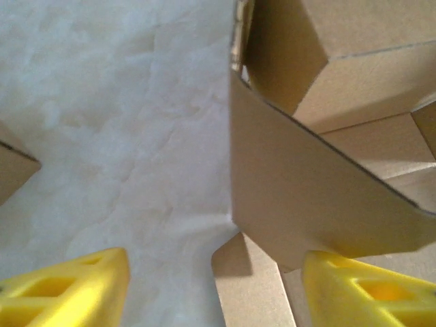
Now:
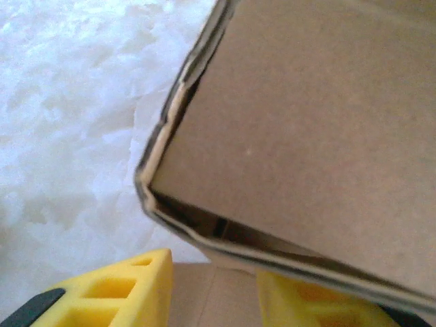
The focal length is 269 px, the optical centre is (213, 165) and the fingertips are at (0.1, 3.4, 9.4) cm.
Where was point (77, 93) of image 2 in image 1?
[102, 19]
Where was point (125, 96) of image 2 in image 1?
[146, 24]
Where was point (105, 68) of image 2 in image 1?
out of view
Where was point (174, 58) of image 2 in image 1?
out of view
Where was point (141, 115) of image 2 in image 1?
[160, 41]
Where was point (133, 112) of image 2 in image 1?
[153, 39]
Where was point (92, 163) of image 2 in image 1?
[117, 80]
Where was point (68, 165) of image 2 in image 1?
[96, 82]
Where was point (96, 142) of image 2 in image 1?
[120, 62]
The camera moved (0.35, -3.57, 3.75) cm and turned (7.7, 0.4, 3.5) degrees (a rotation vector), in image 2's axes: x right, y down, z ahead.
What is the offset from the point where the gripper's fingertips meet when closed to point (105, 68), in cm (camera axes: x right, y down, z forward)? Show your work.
Match in image 1: out of view, so can't triangulate
Depth by eye: about 24.7 cm
Right of the camera = (x - centre x) * depth / focal length = (105 - 213) * 24.7 / 269 = -9.9 cm
Down from the camera = (y - centre y) * depth / focal length = (68 - 165) * 24.7 / 269 = -8.9 cm
Offset = (right, down, depth) - fingertips = (-9.9, -8.9, 24.7) - (0.1, 3.4, 9.4) = (-10.0, -12.3, 15.3) cm
Would closing now pinch that exact spot? no
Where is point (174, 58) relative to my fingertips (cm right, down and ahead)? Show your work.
Match in image 1: out of view, so can't triangulate
Depth by eye: about 24.9 cm
Right of the camera = (x - centre x) * depth / focal length = (174 - 213) * 24.9 / 269 = -3.6 cm
Down from the camera = (y - centre y) * depth / focal length = (58 - 165) * 24.9 / 269 = -9.9 cm
Offset = (right, down, depth) - fingertips = (-3.6, -9.9, 24.9) - (0.1, 3.4, 9.4) = (-3.7, -13.3, 15.5) cm
Would closing now pinch that exact spot? no
